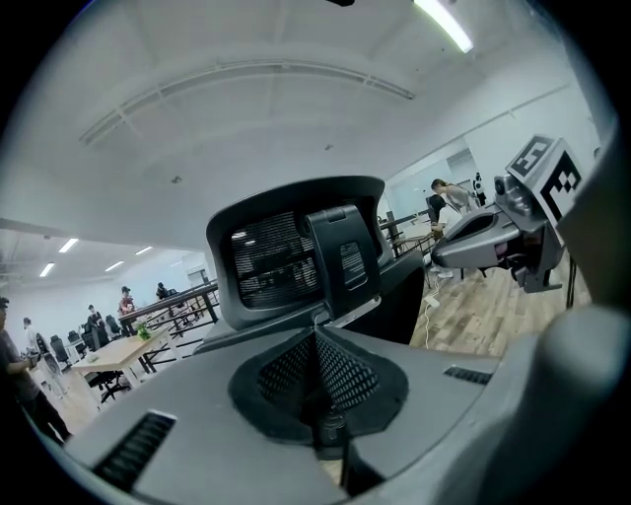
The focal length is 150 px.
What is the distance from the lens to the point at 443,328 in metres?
0.988

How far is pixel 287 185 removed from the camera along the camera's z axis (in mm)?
144

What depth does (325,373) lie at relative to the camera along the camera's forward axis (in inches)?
3.24

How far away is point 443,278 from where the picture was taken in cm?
172.7

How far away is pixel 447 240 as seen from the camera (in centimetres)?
15.3

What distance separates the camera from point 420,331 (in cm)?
109.4
